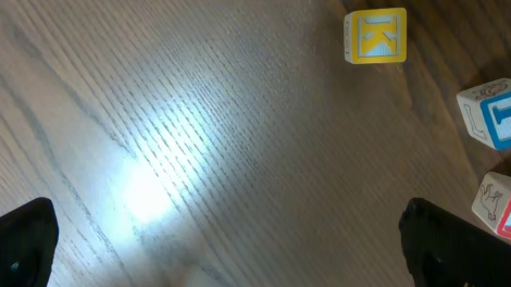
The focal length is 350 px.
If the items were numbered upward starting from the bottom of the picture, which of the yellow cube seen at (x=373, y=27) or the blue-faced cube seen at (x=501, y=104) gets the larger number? the yellow cube
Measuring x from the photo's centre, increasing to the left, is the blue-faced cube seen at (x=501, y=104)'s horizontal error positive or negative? negative
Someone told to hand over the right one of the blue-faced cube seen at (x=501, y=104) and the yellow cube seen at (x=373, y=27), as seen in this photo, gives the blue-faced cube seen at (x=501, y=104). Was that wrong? no
